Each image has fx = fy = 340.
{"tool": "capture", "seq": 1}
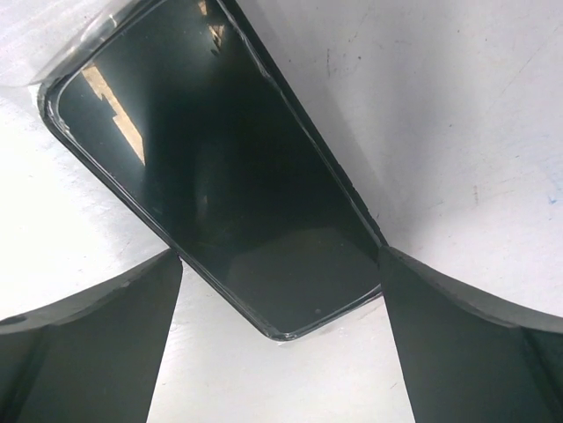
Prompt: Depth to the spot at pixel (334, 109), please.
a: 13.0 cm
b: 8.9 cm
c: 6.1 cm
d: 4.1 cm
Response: a

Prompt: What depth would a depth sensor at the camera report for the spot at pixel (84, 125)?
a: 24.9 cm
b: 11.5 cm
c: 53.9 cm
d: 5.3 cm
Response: b

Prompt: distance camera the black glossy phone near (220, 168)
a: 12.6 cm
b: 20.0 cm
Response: a

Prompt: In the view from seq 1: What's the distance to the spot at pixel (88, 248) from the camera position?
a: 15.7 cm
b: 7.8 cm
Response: a

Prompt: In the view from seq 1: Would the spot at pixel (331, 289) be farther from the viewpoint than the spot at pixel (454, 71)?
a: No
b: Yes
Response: b

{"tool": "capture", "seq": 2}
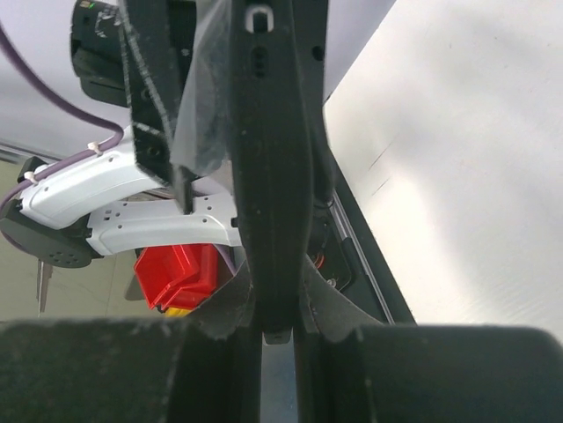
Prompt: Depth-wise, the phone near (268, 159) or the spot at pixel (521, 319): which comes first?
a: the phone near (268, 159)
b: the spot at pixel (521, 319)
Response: a

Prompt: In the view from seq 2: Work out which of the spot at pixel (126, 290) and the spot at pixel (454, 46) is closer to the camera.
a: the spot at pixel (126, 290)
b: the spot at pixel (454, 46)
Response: b

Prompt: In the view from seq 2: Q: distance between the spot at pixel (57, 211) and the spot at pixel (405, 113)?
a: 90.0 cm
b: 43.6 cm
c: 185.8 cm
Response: b

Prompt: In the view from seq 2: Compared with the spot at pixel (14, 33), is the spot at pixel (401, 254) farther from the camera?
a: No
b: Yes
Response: a

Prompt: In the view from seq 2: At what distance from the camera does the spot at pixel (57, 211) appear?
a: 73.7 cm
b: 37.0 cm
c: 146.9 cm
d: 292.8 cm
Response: b

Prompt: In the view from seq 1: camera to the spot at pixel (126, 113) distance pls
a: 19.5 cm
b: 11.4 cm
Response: b

